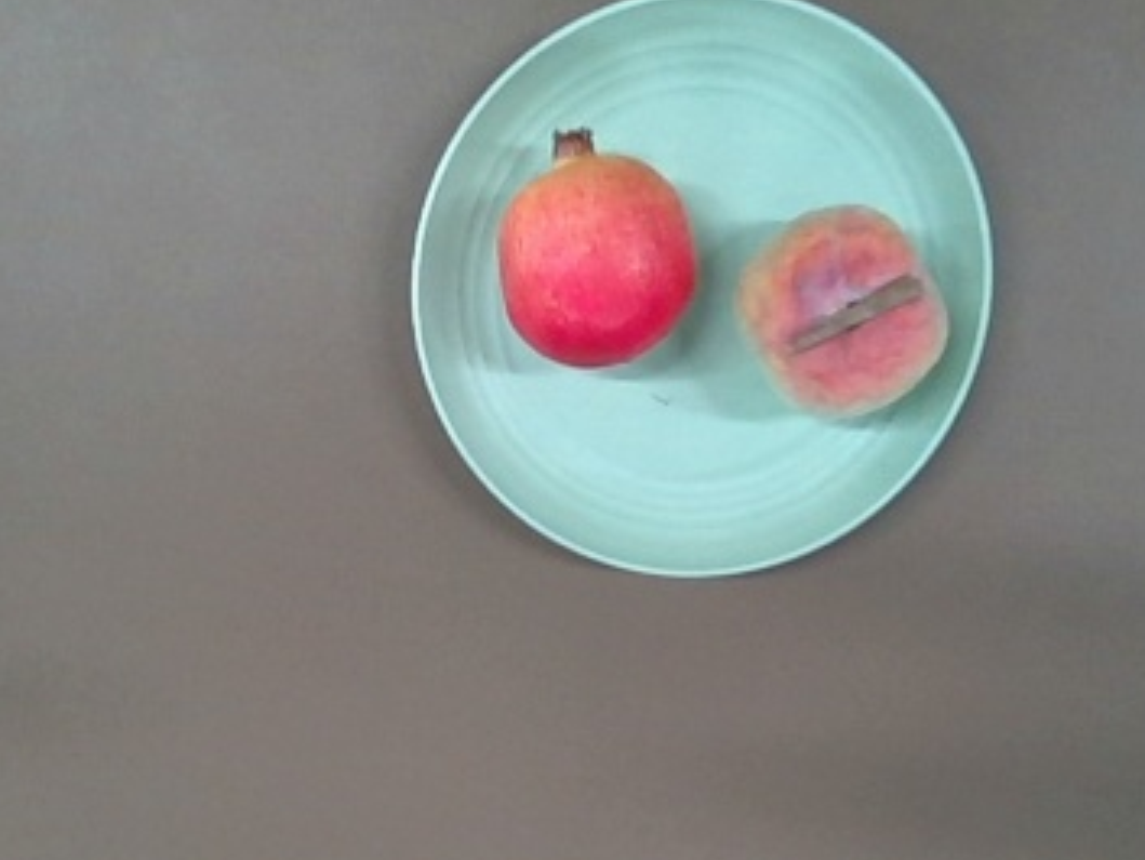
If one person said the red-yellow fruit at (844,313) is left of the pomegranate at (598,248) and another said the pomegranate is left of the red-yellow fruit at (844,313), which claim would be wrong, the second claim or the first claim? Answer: the first claim
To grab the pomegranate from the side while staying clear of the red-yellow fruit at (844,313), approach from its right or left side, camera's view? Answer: left
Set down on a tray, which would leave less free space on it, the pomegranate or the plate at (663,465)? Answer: the plate
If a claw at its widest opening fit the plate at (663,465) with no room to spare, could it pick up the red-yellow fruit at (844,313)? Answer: yes
